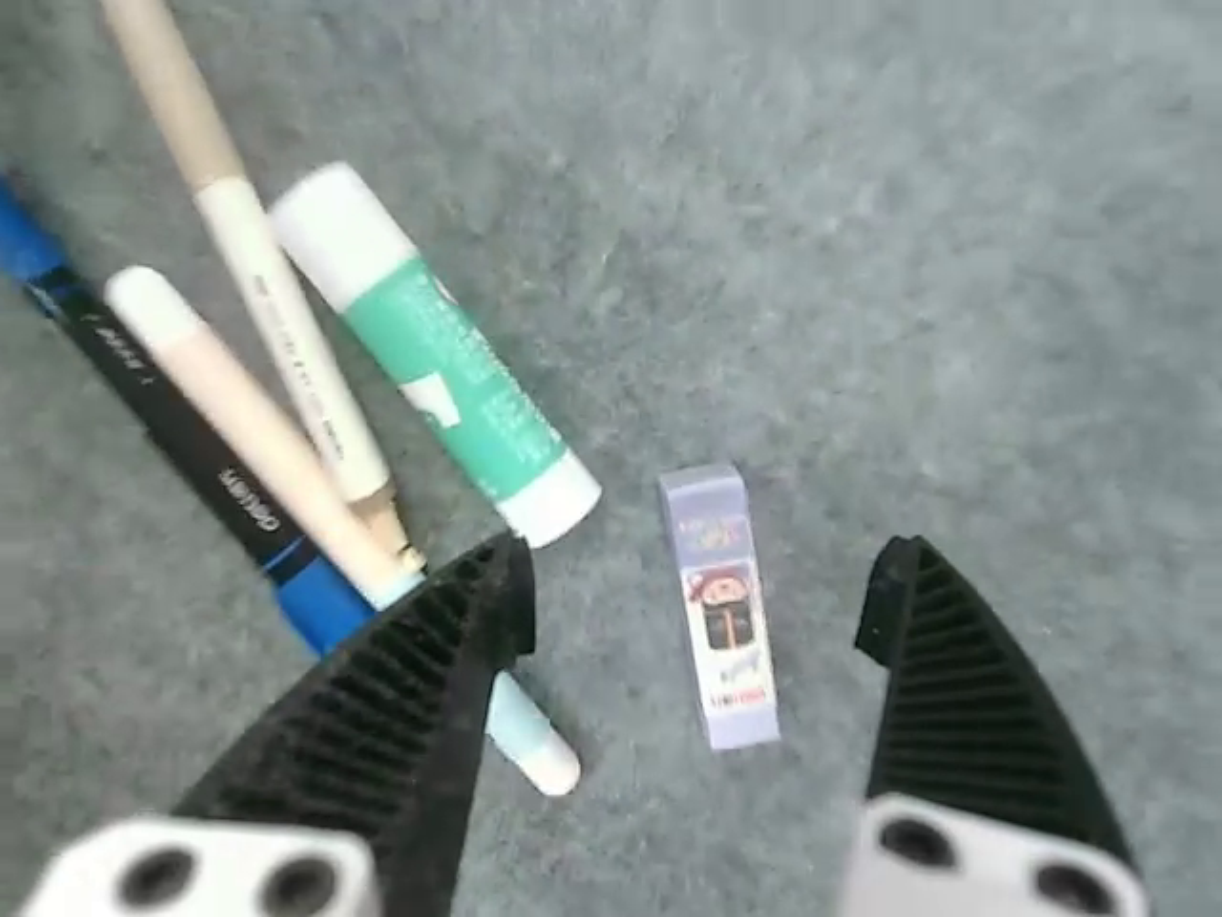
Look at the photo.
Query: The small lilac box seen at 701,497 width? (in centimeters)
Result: 1.6 centimeters
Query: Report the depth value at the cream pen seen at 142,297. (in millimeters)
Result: 167 millimeters
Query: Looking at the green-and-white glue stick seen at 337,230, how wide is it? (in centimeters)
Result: 1.8 centimeters
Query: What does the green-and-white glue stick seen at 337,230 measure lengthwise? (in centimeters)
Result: 8.2 centimeters
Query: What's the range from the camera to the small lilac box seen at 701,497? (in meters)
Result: 0.175 meters
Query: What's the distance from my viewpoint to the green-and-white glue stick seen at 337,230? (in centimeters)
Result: 16.1 centimeters
